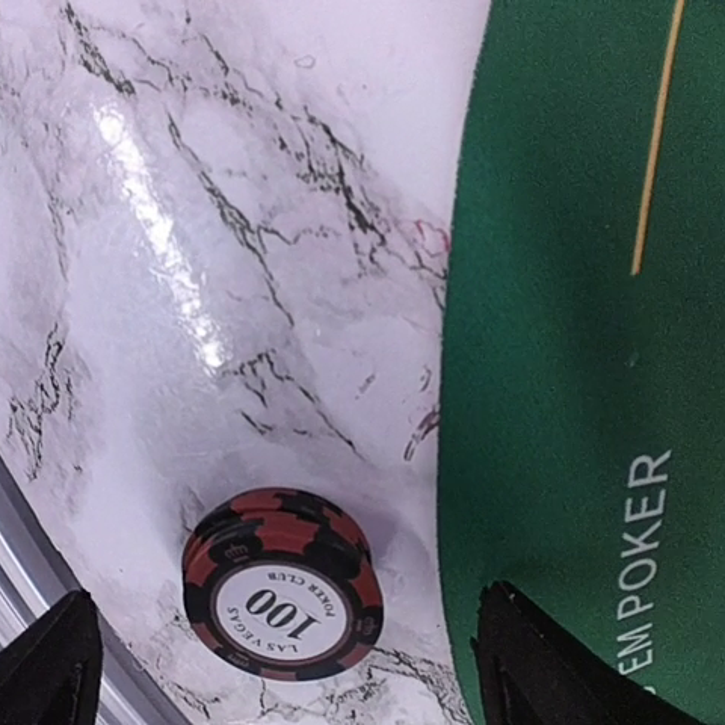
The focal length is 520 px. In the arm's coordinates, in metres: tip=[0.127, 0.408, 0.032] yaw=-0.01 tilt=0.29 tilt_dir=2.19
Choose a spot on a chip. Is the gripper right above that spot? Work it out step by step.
Chip: at (283, 595)
Spot straight below the gripper: (291, 622)
Error right in the image ~ -0.001 m
Error up in the image ~ 0.008 m
Image right, in the arm's axes = (cos(yaw), sin(yaw)) = (cos(-0.01), sin(-0.01)) = (1.000, -0.010)
Image up, in the arm's axes = (-sin(yaw), cos(yaw)) = (0.010, 1.000)
Move = error right * image right + error up * image up = -0.001 * (1.000, -0.010) + 0.008 * (0.010, 1.000) = (-0.001, 0.008) m
New position = tip + move = (0.127, 0.408) + (-0.001, 0.008) = (0.126, 0.416) m
Length of the move = sqrt((-0.001)**2 + 0.008**2) = 0.008 m
Lined up (within 0.02 m)? 0.008 < 0.02, so yes
